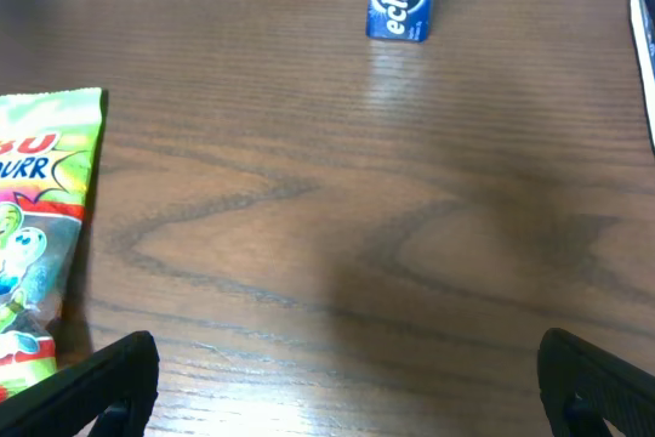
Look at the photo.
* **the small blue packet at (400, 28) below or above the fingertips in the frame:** above
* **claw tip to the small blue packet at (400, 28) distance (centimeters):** 20.8
